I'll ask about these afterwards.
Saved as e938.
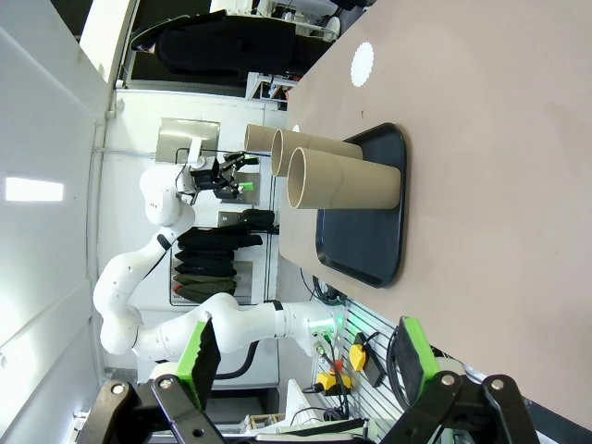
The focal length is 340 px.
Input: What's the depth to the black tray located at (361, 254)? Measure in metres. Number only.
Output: 0.6
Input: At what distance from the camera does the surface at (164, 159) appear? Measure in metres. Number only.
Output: 4.0
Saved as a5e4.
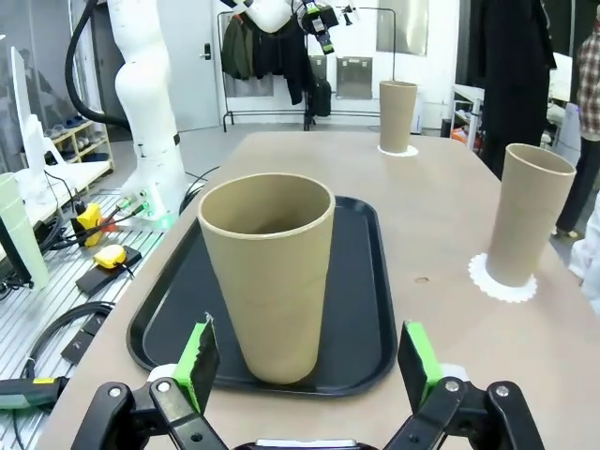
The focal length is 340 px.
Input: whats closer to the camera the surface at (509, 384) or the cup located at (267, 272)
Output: surface at (509, 384)
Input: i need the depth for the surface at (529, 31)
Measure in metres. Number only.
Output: 1.4
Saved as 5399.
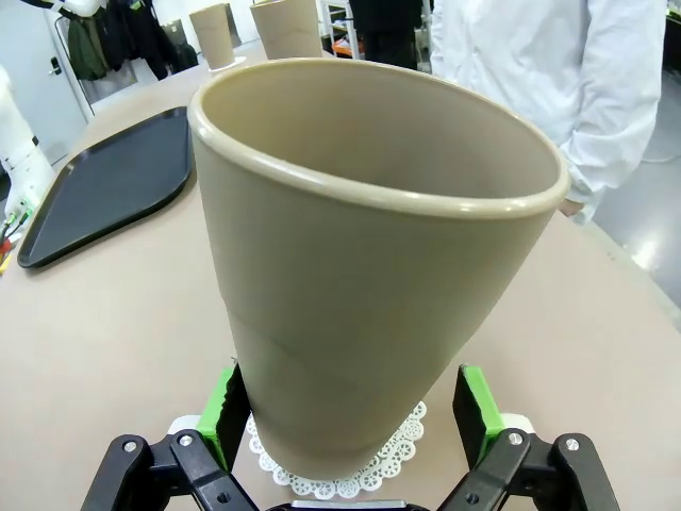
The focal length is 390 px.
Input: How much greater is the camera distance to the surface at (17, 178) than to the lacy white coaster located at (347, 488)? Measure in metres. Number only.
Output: 0.5
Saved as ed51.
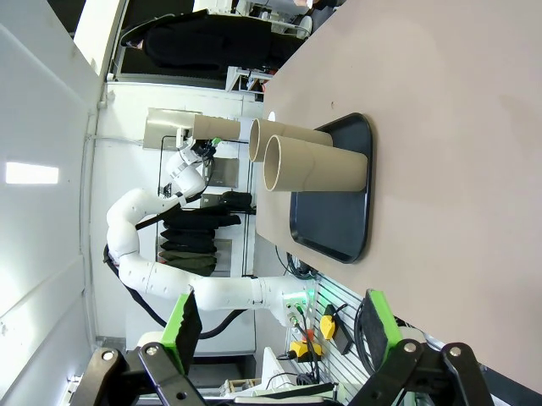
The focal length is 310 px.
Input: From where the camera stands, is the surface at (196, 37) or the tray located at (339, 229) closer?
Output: tray located at (339, 229)
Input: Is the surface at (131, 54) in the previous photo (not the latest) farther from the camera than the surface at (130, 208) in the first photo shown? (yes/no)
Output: no
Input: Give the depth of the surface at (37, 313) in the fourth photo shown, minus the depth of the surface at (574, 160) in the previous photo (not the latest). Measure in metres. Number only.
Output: 1.8
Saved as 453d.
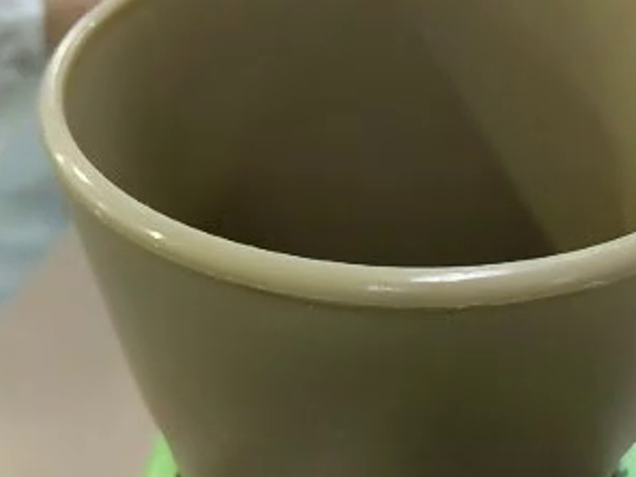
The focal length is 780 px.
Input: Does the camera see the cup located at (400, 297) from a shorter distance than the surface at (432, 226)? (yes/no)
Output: yes
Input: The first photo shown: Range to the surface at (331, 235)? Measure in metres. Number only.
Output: 0.7
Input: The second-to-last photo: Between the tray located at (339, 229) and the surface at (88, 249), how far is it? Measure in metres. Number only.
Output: 4.3
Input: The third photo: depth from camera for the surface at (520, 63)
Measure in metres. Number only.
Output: 0.5
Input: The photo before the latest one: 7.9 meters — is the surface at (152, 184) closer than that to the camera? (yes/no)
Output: yes
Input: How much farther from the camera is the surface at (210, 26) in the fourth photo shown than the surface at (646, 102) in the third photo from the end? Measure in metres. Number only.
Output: 1.7
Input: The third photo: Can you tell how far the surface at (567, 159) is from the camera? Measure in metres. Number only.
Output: 0.5
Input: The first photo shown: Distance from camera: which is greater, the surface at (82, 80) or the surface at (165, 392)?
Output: surface at (82, 80)
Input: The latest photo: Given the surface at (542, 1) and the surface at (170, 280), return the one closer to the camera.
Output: surface at (170, 280)
